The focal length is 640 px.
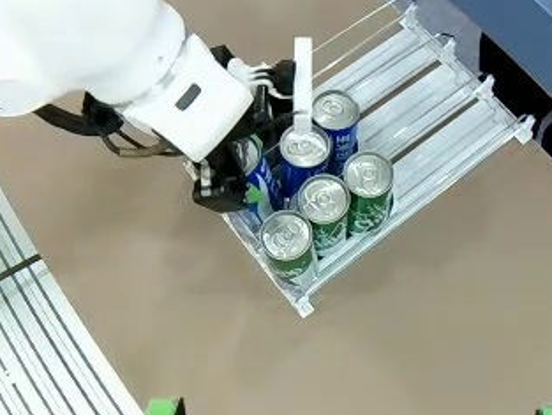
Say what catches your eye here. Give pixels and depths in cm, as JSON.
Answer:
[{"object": "dispenser", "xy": [434, 90], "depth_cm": 81.2}]

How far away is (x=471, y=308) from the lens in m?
0.708

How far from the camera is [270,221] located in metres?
0.626

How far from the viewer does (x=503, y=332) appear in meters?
0.692

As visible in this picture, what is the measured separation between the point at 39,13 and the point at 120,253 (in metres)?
0.464

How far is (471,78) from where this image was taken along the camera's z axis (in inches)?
31.92

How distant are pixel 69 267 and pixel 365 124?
0.421 metres

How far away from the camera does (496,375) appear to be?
2.220 ft

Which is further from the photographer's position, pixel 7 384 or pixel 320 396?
pixel 7 384

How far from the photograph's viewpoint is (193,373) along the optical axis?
720mm

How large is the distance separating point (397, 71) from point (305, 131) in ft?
0.816

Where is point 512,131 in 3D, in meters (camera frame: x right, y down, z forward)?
(0.303, -0.101, 0.776)

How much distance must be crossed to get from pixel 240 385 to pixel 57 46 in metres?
0.458

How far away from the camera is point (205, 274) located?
2.496 ft

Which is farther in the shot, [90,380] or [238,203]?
[90,380]

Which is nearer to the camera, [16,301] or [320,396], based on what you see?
[320,396]

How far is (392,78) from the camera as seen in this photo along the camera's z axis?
824 mm

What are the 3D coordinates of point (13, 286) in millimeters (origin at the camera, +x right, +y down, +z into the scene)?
(-412, 118, 930)
